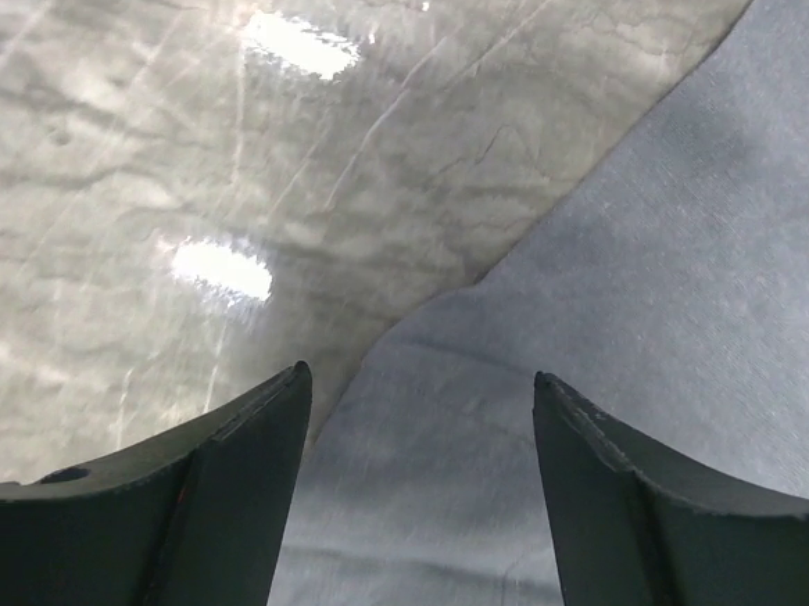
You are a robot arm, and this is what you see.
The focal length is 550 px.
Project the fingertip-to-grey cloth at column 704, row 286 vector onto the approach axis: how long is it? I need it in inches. 1.0 in.
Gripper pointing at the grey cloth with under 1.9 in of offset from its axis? No.
